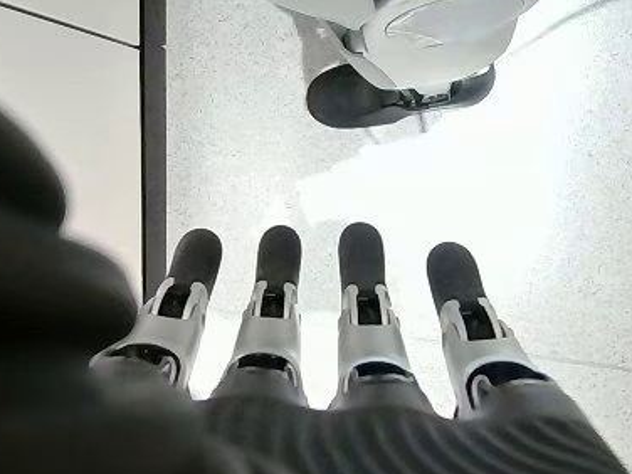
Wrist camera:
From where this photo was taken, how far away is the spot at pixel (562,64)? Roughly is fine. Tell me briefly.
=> Maybe 514 mm.
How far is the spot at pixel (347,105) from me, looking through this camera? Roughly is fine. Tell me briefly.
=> 537 mm or so.
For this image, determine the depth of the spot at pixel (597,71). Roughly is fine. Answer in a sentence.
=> Its depth is about 509 mm.
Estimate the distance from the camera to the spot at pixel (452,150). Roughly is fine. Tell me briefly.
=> 551 mm or so.
